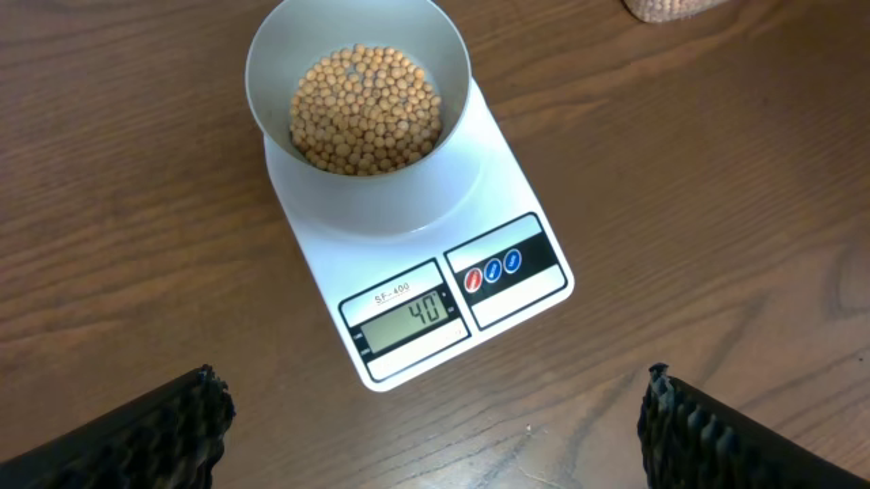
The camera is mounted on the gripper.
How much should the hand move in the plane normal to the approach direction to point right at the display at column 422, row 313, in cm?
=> 1.0 left, then 8.9 down
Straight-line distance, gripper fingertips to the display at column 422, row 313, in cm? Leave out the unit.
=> 18.4
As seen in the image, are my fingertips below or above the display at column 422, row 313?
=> Below.
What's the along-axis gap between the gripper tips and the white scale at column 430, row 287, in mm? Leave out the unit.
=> 170
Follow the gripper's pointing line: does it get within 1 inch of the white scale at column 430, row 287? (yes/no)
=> No.
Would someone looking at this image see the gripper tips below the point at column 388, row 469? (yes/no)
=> No.
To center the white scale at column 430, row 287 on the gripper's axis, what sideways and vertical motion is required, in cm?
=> 0.5 left, then 7.5 down
